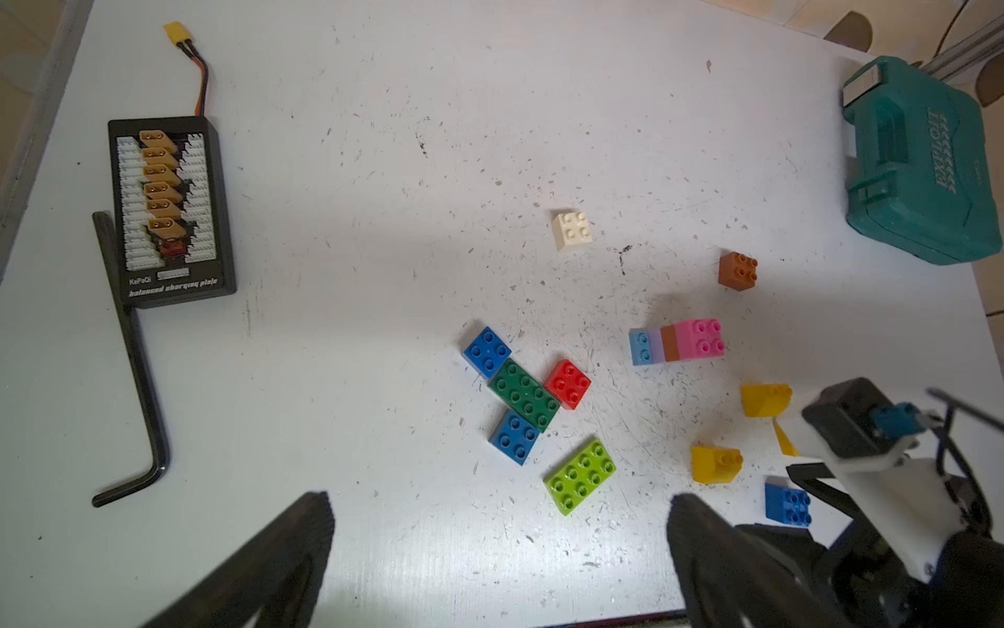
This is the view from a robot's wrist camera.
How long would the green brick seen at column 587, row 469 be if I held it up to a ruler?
0.062 meters

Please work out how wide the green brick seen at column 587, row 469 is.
0.033 meters

